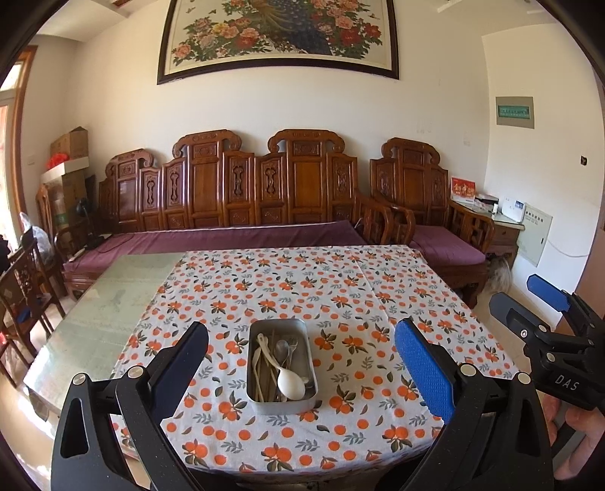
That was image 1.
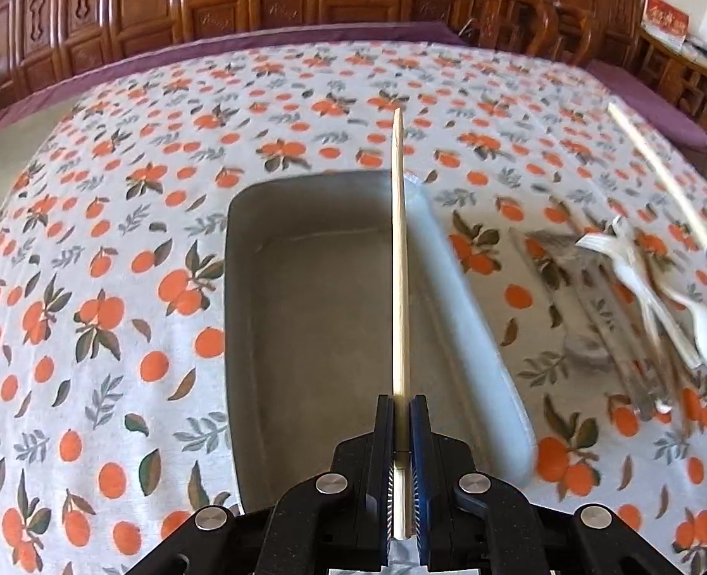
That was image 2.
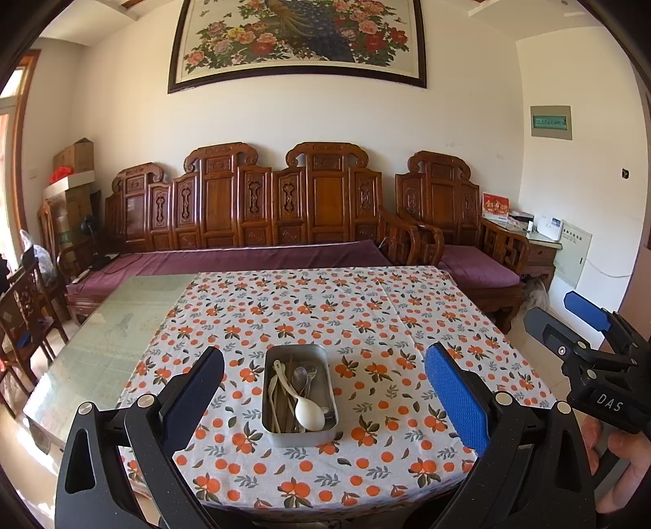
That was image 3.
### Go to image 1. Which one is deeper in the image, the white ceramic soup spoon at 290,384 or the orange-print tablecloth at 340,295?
the orange-print tablecloth

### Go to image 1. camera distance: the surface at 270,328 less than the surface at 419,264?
yep

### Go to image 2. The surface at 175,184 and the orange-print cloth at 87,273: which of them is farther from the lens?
the surface at 175,184

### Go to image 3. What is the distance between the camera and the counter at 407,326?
64.9 centimetres

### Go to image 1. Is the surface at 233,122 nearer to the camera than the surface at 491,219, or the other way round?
the surface at 491,219

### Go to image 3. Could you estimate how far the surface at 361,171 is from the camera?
148.7 centimetres

